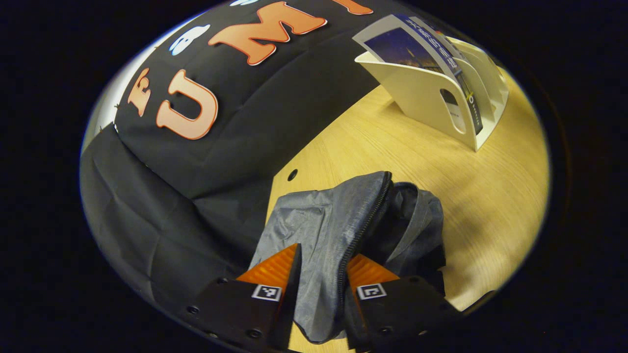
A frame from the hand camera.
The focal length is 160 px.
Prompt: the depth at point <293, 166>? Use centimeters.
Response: About 63.5 centimeters

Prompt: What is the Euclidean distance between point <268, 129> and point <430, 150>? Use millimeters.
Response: About 584 millimeters

